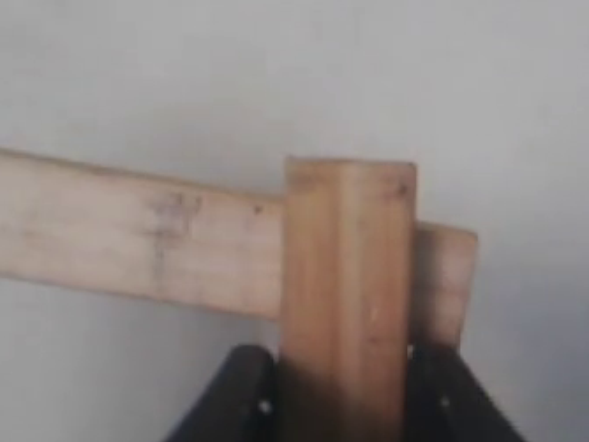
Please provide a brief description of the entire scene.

Two light brown wooden strips overlap against a plain gray background, one running upward from the bottom edge and the other extending from the left edge behind it. Two dark, blurry gripper fingers appear at the bottom, one on each side of the upright strip. The image is slightly out of focus.

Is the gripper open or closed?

It appears closed around an object.

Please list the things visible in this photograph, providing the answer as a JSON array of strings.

["upright wooden strip", "sideways wooden strip", "dark gripper fingers", "plain gray surface"]

Quick one: depth of the spot at (261, 414)?

About 9.8 cm

In three-dimensional space, how far apart are the cross stick @ (87, 229) and the spot at (261, 414)?

About 3.5 cm

